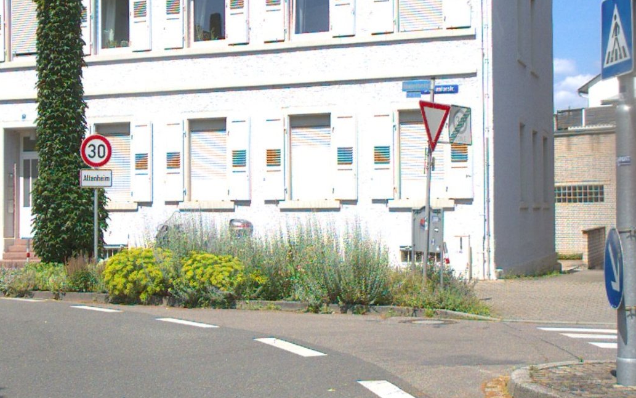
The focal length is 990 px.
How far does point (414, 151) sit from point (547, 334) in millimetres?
10787

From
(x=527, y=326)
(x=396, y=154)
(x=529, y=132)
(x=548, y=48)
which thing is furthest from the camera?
(x=548, y=48)

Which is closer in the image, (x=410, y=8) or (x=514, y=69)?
(x=410, y=8)

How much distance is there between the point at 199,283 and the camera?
15861mm

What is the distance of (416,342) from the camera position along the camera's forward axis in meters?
10.9

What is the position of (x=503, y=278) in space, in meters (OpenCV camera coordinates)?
(3.99, 1.64, 21.89)

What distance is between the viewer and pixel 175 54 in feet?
78.1

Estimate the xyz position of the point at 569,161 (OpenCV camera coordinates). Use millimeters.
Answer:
(11281, -1646, 45957)

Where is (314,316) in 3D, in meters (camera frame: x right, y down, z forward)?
(-0.05, 1.62, 14.39)

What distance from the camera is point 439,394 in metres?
7.98

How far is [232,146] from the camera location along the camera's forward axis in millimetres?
23331

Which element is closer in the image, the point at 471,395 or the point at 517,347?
the point at 471,395

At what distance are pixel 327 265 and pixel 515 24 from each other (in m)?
12.0

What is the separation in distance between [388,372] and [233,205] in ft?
48.5

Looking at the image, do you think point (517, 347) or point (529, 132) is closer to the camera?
point (517, 347)

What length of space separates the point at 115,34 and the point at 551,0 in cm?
1457

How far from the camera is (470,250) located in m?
21.4

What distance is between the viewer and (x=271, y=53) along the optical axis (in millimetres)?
23120

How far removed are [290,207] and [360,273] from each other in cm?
816

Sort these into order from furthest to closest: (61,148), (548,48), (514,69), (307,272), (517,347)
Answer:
(548,48) → (514,69) → (61,148) → (307,272) → (517,347)

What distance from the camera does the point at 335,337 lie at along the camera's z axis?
1139 centimetres

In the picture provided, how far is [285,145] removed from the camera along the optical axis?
23006 mm

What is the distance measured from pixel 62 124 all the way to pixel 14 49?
7.41m
